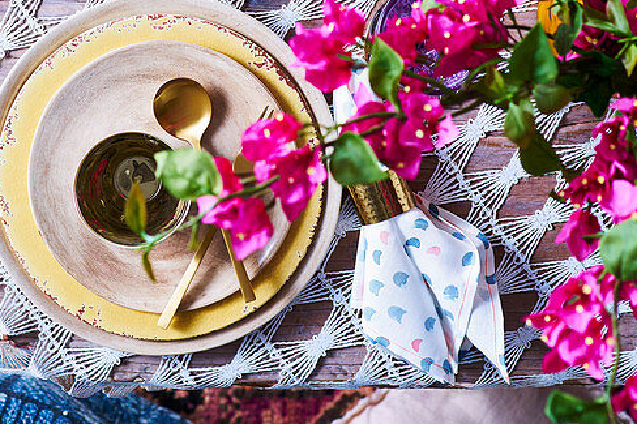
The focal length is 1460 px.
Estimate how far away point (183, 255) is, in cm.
119.3
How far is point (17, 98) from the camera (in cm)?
122.0
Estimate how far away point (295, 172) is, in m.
0.858
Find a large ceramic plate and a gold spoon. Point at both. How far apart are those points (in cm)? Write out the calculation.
Large ceramic plate: pixel (29, 115), depth ~ 121.5 cm
Gold spoon: pixel (191, 128), depth ~ 118.3 cm
Offset in the image plane ~ 13.7 cm
Depth offset = 121.5 - 118.3 = 3.2 cm
Total distance = sqrt(offset in the image plane**2 + depth offset**2) = sqrt(13.7**2 + 3.2**2) = 14.1 cm
